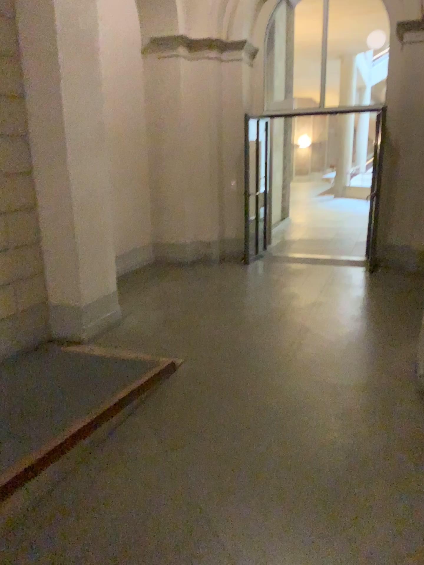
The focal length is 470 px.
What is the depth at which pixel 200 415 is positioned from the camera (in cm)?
293

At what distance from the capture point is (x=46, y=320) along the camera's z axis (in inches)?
160

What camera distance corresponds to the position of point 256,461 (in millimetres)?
2479

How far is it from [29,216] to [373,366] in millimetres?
2938

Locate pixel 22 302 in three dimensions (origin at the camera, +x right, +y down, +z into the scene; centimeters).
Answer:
(-155, 17, 381)

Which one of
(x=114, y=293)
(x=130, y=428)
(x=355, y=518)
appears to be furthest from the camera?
(x=114, y=293)

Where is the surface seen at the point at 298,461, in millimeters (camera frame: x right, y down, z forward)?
(449, 951, 2475)

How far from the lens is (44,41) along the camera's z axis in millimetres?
3566

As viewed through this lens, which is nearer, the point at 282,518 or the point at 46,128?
the point at 282,518

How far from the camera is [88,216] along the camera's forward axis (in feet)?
13.1

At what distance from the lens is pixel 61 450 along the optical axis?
233 centimetres

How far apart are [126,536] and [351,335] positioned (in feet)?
9.08

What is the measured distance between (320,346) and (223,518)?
6.93ft

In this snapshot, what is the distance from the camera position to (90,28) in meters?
3.68

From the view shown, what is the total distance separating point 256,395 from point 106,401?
39.1 inches

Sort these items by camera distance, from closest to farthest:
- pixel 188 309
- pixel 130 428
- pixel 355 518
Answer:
1. pixel 355 518
2. pixel 130 428
3. pixel 188 309

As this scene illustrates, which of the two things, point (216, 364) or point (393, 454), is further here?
point (216, 364)

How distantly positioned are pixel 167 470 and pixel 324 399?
3.91 ft

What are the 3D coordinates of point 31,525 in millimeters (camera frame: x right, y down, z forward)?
(-798, 1073, 2061)

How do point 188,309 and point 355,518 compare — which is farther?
point 188,309

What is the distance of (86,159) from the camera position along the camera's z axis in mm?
3871

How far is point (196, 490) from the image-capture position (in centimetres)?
227

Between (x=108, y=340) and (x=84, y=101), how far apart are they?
2.00 m
